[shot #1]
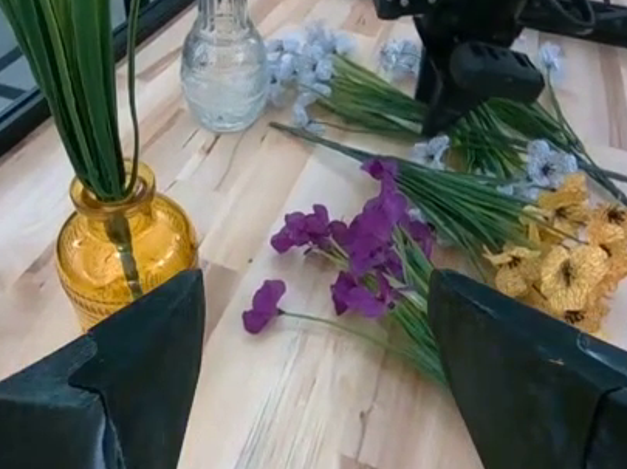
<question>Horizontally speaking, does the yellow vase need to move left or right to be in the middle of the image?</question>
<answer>right</answer>
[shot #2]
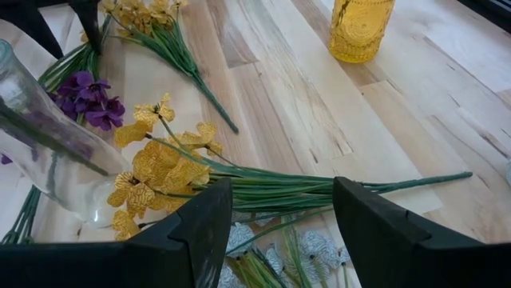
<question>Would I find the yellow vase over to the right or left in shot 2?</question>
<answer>right</answer>
